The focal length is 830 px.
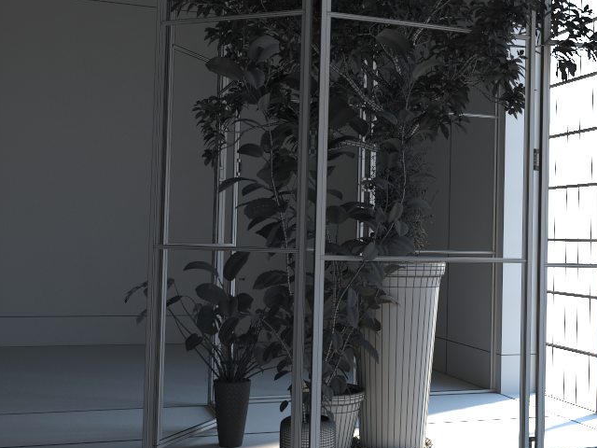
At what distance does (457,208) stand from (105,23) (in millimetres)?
4494

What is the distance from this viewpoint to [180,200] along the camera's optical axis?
9443 mm

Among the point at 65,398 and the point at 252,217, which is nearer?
the point at 252,217

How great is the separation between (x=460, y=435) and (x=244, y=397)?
1.41 metres

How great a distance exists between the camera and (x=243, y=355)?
4.89 metres

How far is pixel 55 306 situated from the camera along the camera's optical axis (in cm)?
907

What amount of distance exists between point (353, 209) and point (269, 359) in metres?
0.96

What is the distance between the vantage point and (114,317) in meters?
9.24

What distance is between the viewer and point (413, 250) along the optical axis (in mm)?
3826

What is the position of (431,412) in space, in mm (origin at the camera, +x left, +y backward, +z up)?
(-950, -5884, -1342)

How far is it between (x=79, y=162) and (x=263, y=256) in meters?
2.29

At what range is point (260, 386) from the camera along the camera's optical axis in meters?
6.80

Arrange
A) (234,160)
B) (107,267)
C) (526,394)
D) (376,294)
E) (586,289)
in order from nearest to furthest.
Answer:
(526,394)
(376,294)
(234,160)
(586,289)
(107,267)

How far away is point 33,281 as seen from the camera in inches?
355

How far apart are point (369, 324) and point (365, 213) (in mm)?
632

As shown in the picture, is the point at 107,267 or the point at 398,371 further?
the point at 107,267

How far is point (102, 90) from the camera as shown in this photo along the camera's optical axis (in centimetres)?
922

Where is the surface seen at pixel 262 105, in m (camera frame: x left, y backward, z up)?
(0.16, -3.79, 0.54)

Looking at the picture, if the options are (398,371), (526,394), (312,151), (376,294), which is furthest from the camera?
(398,371)

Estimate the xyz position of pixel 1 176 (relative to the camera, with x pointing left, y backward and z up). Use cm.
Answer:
(312, -893, 50)

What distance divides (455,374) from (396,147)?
4.14 meters

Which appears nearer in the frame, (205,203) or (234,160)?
(234,160)

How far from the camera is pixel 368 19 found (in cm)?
383
